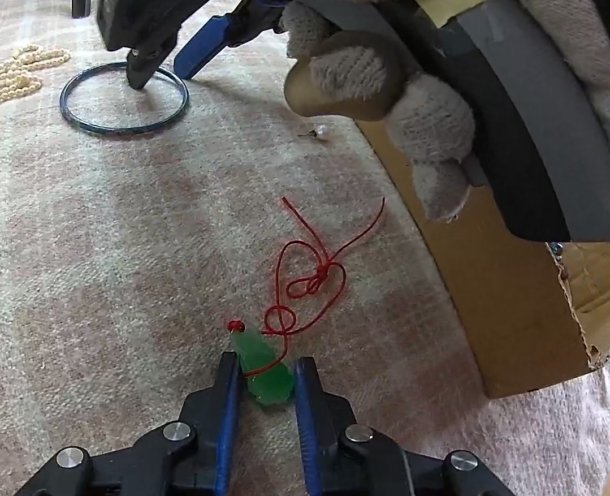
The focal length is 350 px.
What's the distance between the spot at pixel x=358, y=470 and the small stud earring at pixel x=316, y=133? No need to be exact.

around 16 centimetres

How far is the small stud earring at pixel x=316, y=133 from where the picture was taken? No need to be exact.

around 18 centimetres

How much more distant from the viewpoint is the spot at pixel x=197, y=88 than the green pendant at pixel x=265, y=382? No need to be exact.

around 7 centimetres

